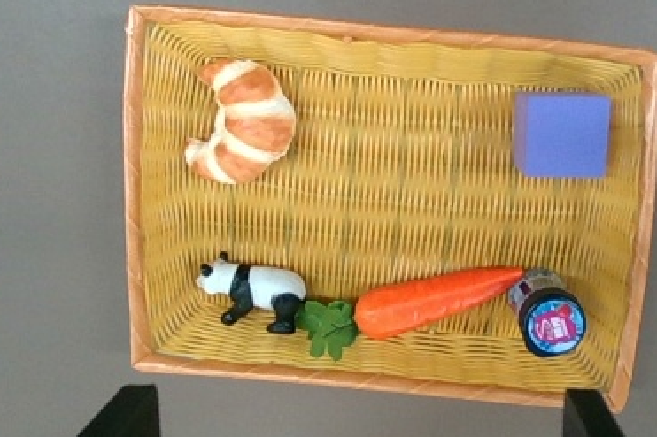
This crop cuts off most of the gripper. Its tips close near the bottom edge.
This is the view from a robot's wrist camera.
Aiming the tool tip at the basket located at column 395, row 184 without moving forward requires 3 millimetres right and 14 millimetres up.
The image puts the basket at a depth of 575 millimetres.
